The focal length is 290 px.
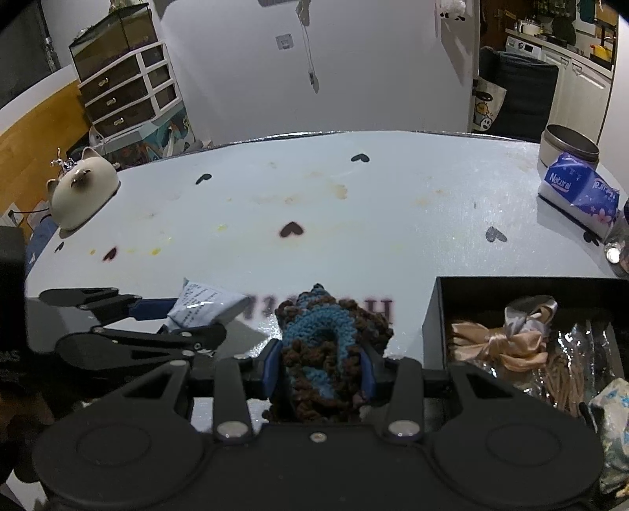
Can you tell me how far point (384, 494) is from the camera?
0.04m

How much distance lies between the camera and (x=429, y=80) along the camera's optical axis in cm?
83.7

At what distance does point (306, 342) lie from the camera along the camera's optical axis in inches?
5.30

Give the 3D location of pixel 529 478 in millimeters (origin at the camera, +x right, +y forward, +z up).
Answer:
(39, 33, -38)

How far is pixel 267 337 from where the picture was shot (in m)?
0.25

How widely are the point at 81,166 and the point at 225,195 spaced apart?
1.187 ft

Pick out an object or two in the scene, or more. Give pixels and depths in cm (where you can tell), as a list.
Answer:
- black box (432, 314)
- tan ribbon bow (498, 346): 17.5 cm
- round tin (569, 145)
- blue tissue pack (578, 193)

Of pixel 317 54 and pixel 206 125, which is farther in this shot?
pixel 206 125

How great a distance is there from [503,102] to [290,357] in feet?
4.14

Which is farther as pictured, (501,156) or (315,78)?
(315,78)

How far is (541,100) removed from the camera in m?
0.80

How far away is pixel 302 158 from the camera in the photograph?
436mm

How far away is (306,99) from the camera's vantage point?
3.167 feet

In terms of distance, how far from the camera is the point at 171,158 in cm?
53.8

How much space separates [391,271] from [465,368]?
20.3 centimetres

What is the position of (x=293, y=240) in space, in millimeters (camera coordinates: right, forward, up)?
(-30, 324, 37)

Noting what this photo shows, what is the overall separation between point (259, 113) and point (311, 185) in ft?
2.80

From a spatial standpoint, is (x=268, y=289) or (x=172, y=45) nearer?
(x=268, y=289)
